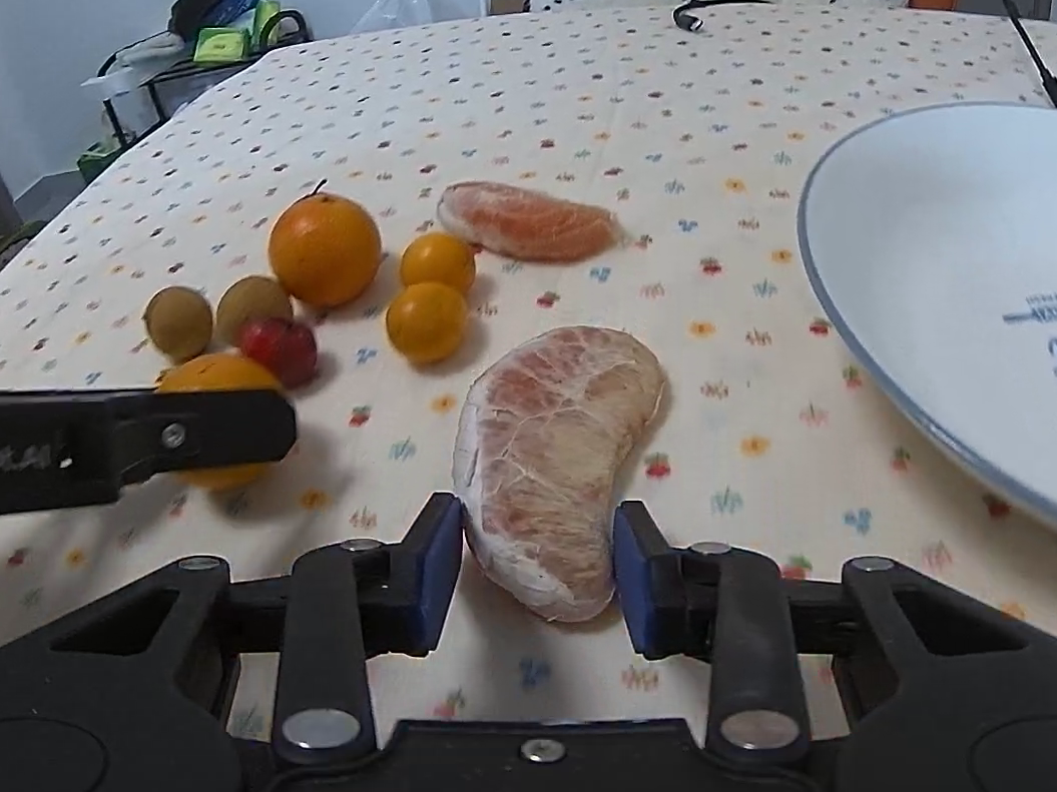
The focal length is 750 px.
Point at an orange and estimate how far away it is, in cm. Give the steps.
Position in the image: (323, 250)
Edge pixels: (279, 281), (372, 219)
Apparent size = √((372 − 279)² + (281 − 219)²) = 112 px
Real size ≈ 3.9 cm
Distance = focal length × real size ÷ apparent size = 750 × 3.9 ÷ 112 = 26.1 cm
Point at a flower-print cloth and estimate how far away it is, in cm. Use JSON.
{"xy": [773, 450], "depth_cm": 18.5}
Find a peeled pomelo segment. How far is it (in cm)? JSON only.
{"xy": [557, 414], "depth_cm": 15.8}
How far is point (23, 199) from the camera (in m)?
2.273
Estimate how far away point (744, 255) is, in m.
0.250
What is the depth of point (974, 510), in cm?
15.8
